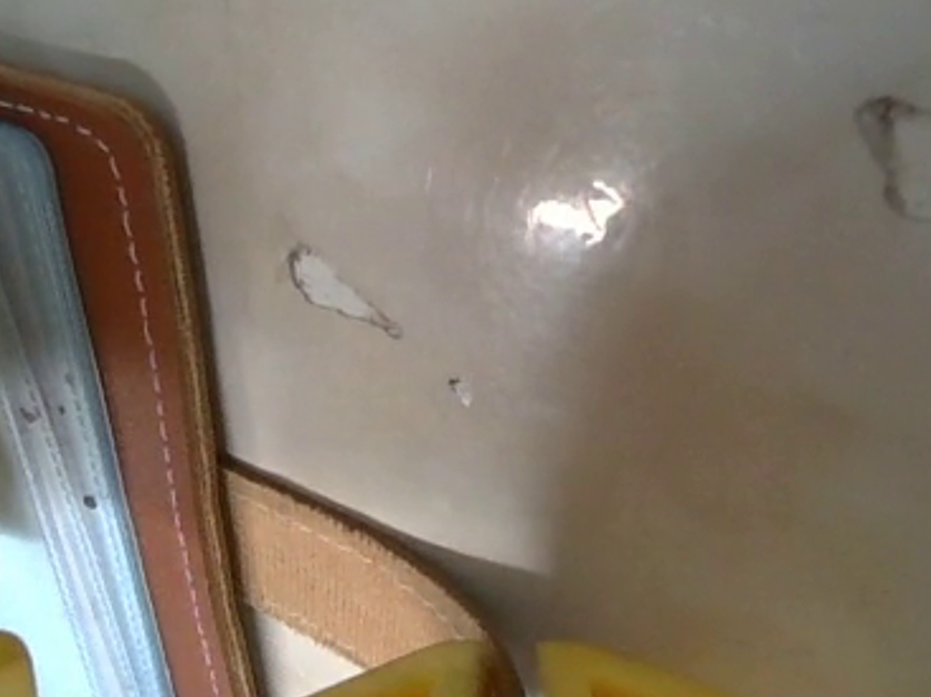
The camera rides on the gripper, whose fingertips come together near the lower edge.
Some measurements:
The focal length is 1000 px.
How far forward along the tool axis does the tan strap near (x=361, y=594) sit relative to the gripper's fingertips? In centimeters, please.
1.4 cm.

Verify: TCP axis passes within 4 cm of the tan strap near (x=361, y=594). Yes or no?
Yes.

